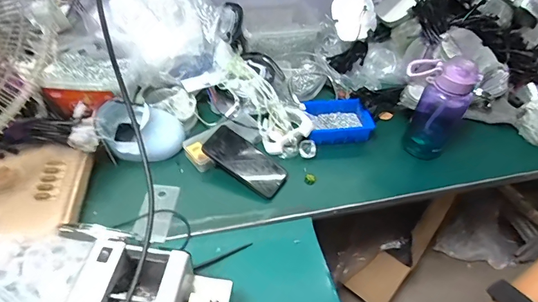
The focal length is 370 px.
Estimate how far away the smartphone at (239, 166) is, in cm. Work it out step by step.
Edges: (209, 136), (281, 187)
Physical size across the line of sight ≈ 17.2 cm
Size in the image = sqrt((281 - 209)^2 + (187 - 136)^2) = 88 px
Depth = focal length * physical size / size in the image = 370 * 17.2 / 88 = 72.3 cm
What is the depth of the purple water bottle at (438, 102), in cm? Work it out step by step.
Edges: (433, 59), (433, 158)
Physical size across the line of sight ≈ 20.6 cm
Size in the image = 158 - 59 = 99 px
Depth = focal length * physical size / size in the image = 370 * 20.6 / 99 = 77.0 cm
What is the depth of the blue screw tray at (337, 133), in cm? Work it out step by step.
Edges: (310, 132), (375, 127)
Physical size across the line of sight ≈ 14.7 cm
Size in the image = sqrt((375 - 310)^2 + (132 - 127)^2) = 65 px
Depth = focal length * physical size / size in the image = 370 * 14.7 / 65 = 83.7 cm
